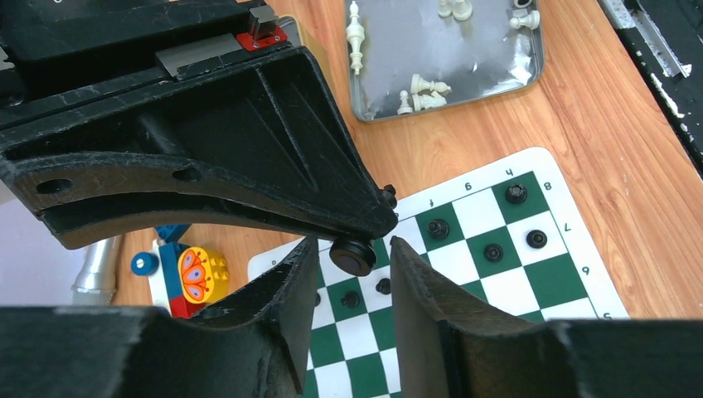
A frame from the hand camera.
I'd like the distance from the camera to the surface at (336, 133). Measure in cm. Tell me briefly.
=> Around 14.3 cm.
I'd like the distance from the camera to the surface at (622, 184). Measure in cm. Tell me briefly.
=> Around 28.5 cm.
I'd like the distance from the camera to the surface at (256, 219). Measure in cm. Tell me briefly.
=> Around 14.2 cm.
I'd like the distance from the camera to the surface at (130, 186). Measure in cm. Tell me briefly.
=> Around 10.7 cm.
